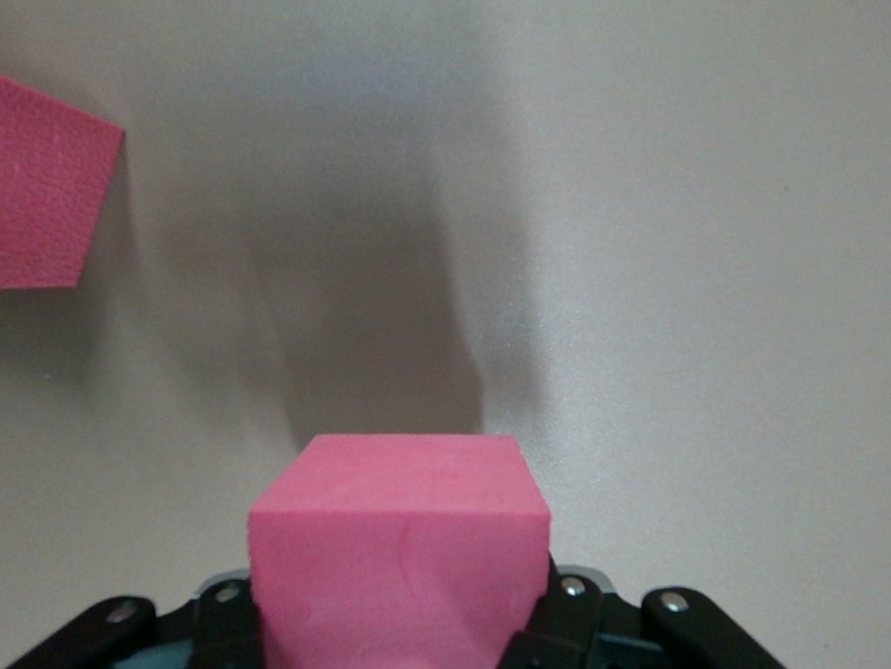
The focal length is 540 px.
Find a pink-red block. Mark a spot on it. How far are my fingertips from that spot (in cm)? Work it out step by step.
Where the fingertips would meet: pixel (413, 533), depth ~ 16.4 cm
Pink-red block: pixel (400, 544), depth ~ 10.6 cm
Forward = object depth - fingertip depth = 10.6 - 16.4 = -5.8 cm
Right of the fingertips ~ 0.1 cm
Down from the fingertips ~ -1.9 cm
Straight-line distance = sqrt(forward**2 + right**2 + down**2) = sqrt((-5.8)**2 + 0.1**2 + (-1.9)**2) = 6.1 cm
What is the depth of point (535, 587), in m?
0.11
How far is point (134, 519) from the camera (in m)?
0.21
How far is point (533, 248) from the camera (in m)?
0.20
